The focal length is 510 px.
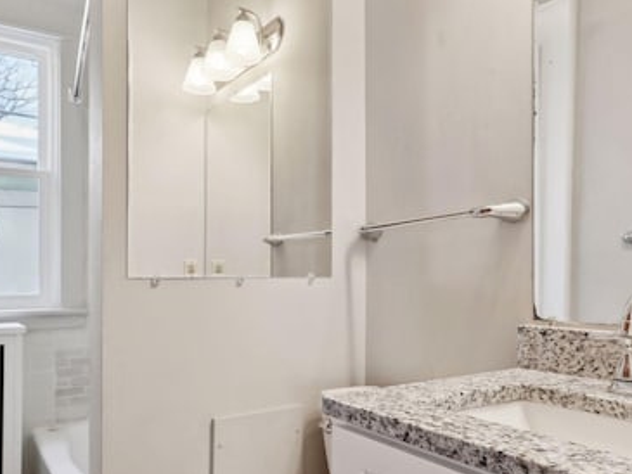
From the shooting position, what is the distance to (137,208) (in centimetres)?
133

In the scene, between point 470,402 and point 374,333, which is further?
point 374,333

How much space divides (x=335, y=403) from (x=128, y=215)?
2.51ft

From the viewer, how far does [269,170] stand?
65.2 inches

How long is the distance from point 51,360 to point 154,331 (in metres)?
1.46

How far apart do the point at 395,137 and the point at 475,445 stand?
1134 mm

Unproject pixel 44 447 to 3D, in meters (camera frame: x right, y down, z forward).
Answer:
(-1.21, 0.94, 2.13)

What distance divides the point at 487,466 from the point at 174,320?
0.94 m

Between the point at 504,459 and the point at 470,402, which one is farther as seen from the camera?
the point at 470,402

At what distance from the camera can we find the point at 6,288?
2408mm

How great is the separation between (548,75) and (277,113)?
785 mm

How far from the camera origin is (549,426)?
0.95m

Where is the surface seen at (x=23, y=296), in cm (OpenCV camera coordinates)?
(-146, 30, 244)

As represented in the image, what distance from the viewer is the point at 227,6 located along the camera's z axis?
62.3 inches

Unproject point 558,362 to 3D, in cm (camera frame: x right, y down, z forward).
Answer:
(52, 27, 112)

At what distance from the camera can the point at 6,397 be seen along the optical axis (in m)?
2.09

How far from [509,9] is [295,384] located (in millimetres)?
1146

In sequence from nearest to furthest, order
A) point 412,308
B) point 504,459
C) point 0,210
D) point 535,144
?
point 504,459 → point 535,144 → point 412,308 → point 0,210

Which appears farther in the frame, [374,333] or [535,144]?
[374,333]

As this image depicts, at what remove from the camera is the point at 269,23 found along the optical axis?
1669 millimetres

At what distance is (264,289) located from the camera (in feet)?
4.97

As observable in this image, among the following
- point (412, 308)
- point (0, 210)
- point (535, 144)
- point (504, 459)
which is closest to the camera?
point (504, 459)

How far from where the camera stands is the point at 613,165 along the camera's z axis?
1087mm
